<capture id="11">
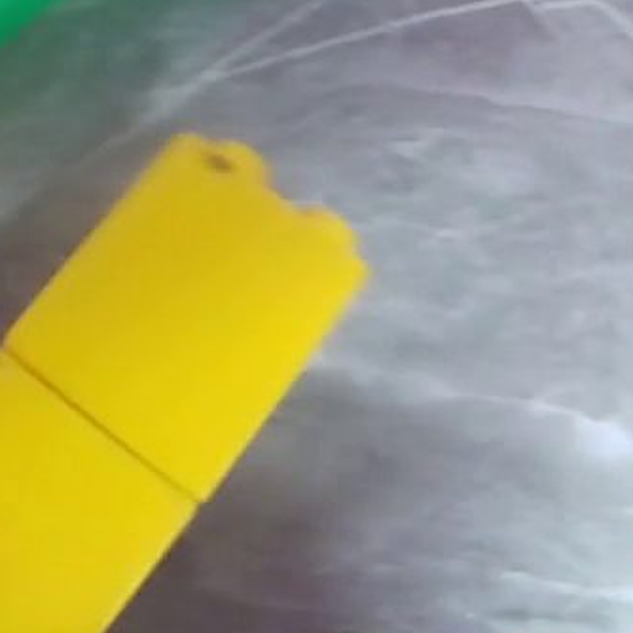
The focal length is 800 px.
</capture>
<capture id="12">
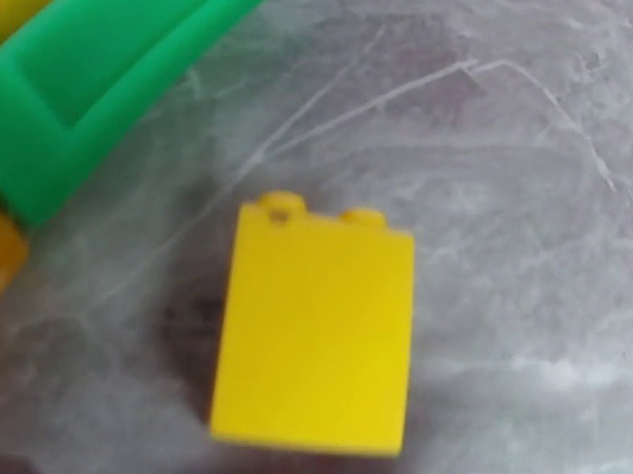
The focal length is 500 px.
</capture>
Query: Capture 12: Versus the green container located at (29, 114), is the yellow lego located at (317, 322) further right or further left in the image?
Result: right
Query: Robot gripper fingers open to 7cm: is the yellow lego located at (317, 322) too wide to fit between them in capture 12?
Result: no
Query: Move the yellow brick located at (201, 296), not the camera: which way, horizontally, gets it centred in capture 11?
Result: right
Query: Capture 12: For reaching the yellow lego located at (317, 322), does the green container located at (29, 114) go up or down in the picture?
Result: down
